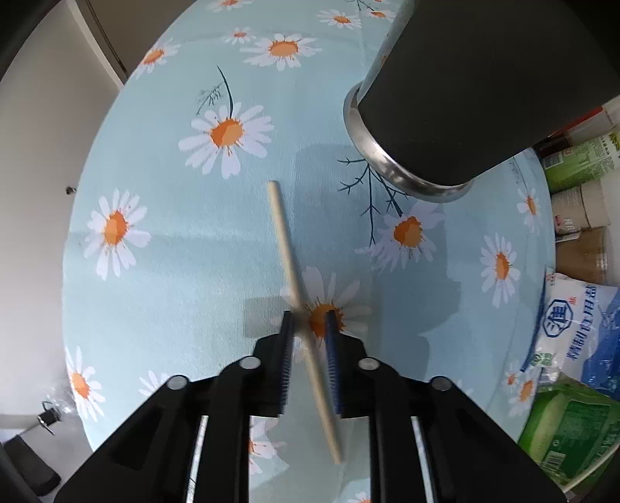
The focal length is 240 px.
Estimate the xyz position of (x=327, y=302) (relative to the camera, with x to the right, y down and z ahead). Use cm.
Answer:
(0.9, 2.5, 13.4)

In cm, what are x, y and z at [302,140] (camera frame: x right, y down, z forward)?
(-0.6, -7.6, 14.1)

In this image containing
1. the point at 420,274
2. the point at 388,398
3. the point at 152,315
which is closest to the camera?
the point at 388,398

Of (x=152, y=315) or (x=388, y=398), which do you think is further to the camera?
(x=152, y=315)

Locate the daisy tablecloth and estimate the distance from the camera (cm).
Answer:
(174, 252), 12.4 cm

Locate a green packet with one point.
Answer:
(574, 426)

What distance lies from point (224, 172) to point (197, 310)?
0.08 m

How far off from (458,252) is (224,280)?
15.6 cm

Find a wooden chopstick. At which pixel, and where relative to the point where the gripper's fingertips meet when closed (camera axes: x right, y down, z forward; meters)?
(285, 240), offset (-0.014, -0.045, 0.003)

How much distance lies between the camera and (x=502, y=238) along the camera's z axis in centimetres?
15.8

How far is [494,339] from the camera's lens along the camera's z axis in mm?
148

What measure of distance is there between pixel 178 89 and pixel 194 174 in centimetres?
9.0

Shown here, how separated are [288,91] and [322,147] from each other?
5.6 cm

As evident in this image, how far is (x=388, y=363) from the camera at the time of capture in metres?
0.14

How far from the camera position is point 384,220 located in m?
0.14

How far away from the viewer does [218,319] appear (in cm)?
12.5

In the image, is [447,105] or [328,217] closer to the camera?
[447,105]

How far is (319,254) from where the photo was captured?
136 millimetres

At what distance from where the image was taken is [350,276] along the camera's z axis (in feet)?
0.45

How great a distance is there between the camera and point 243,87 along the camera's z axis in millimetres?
140

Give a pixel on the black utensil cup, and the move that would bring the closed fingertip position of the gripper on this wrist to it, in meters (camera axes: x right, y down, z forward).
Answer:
[477,89], offset (0.068, -0.104, -0.070)
